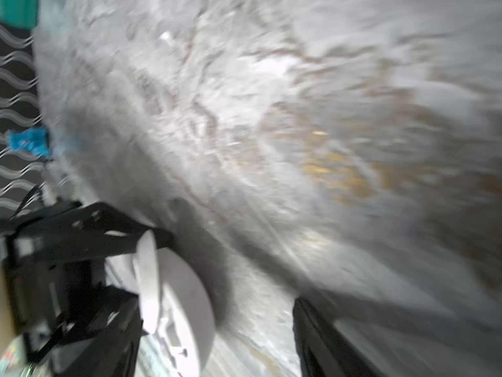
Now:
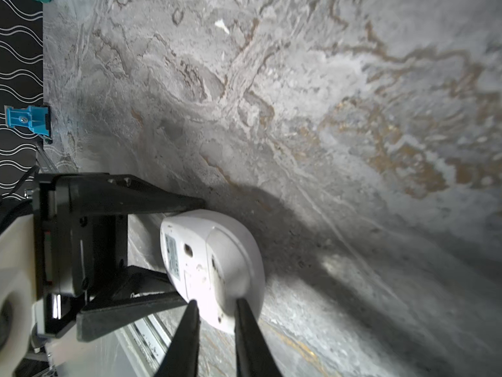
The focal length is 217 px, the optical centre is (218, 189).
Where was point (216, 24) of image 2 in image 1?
[162, 37]
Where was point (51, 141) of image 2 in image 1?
[52, 160]
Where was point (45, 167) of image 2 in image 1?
[51, 184]
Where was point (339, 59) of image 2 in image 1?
[265, 64]
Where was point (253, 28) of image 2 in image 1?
[191, 38]
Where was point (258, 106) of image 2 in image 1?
[204, 117]
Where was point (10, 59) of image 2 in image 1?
[9, 86]
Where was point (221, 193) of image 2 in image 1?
[184, 204]
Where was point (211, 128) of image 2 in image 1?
[170, 141]
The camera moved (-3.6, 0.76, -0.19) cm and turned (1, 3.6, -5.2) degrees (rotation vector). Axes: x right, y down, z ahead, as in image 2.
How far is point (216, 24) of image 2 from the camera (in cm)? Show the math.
In image 1: (162, 37)
Lens distortion: small, but non-square pixels can throw off triangulation
Estimated depth ≈ 14.4 cm
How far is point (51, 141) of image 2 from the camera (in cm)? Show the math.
In image 1: (52, 160)
Lens distortion: small
With the camera's turn undone = (52, 160) rotated by (-1, -3.6, 5.2) degrees = (33, 146)
Disparity in x = 33 - 51 = -18 px
Pixels from centre = 33 - 218 = -185 px
Depth = (focal length * move right - pixels from centre * move ahead) / disparity = (217 * (-3.6) - (-185) * (-0.19)) / (-18) = (-781.2 - 35.15) / (-18) = -816.35 / (-18) = 45.4 cm
